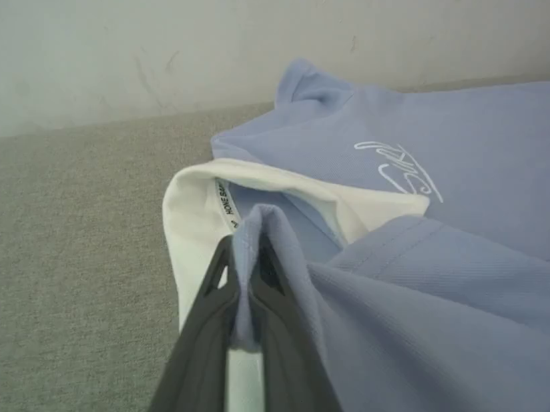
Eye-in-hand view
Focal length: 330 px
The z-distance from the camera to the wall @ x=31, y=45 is 33.6 cm.
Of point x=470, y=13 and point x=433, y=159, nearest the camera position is point x=433, y=159.
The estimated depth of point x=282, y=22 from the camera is 37.2 cm.
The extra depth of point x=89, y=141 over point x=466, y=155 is 3.7 cm.
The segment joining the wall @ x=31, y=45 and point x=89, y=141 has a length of 17.5 cm.
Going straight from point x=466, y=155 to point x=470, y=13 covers 28.7 cm.
